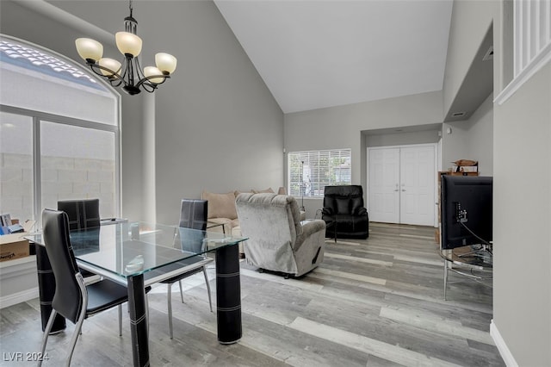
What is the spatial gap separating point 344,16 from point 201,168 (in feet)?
12.6

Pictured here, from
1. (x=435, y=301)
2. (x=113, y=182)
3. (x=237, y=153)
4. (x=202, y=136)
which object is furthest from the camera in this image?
(x=237, y=153)

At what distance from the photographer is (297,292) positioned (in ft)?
8.69

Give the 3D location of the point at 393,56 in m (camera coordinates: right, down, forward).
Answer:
(2.39, -2.56, 5.01)

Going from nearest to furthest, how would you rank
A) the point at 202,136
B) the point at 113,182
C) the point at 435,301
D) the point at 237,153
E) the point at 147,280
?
the point at 147,280 < the point at 435,301 < the point at 113,182 < the point at 202,136 < the point at 237,153

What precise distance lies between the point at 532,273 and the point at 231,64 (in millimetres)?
5643

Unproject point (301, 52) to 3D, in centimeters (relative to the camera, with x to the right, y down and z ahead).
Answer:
(58, -288, 549)

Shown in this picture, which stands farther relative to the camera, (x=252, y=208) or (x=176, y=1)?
(x=176, y=1)

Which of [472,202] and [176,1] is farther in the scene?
[176,1]

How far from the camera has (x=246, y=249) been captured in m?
3.25

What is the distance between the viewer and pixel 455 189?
6.52 feet

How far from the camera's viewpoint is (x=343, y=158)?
657 centimetres

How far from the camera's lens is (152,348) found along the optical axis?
5.82ft

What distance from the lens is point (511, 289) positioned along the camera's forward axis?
1545mm

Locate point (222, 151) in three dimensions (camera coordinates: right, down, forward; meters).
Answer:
(-1.09, -0.67, 5.12)

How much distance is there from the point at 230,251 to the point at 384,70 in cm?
528

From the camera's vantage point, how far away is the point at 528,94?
1337mm

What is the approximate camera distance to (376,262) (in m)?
3.56

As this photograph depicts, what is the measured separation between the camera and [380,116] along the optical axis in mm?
6035

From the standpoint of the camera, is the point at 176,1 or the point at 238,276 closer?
the point at 238,276

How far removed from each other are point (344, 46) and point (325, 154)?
105 inches

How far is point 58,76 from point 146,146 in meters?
1.31

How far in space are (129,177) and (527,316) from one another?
4457 millimetres
